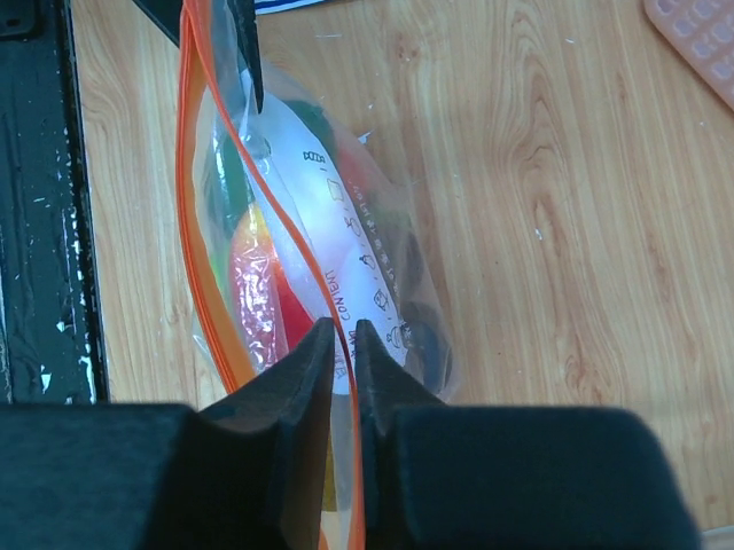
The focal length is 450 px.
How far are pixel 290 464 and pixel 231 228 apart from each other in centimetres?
12.9

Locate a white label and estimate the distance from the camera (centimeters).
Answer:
[344, 245], 17.9 centimeters

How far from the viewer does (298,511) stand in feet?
0.223

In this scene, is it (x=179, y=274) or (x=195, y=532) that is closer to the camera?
(x=195, y=532)

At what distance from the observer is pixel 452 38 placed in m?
0.368

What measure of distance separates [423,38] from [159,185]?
248 mm

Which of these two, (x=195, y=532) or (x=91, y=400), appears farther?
(x=91, y=400)

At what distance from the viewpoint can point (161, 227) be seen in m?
0.357

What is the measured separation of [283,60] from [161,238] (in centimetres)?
17.8

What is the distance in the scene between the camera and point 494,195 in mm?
356

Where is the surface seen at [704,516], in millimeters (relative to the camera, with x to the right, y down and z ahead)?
(257, 184, 333)

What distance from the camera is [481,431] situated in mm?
32

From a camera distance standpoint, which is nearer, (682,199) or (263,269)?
(263,269)

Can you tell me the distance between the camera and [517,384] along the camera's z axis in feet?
1.125

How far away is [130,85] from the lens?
0.367m

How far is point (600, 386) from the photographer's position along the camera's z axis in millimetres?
342

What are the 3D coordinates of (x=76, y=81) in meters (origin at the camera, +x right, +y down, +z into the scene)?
(-0.240, -0.159, 0.369)

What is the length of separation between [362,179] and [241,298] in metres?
0.083
